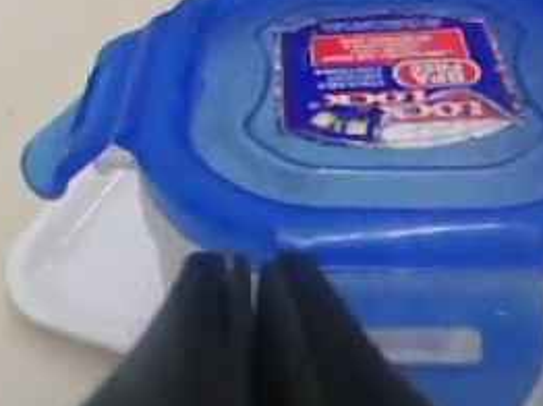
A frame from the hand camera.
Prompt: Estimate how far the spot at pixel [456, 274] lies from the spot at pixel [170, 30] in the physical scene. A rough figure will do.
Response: 72mm

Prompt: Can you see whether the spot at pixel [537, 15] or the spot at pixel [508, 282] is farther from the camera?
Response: The spot at pixel [537, 15]

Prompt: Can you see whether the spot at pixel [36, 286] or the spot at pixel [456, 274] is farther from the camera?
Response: The spot at pixel [36, 286]

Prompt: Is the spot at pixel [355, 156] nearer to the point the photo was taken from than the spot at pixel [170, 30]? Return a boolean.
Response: True

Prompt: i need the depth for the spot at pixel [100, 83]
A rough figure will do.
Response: 173mm

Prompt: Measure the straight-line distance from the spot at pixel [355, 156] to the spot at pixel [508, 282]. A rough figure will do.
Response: 29mm

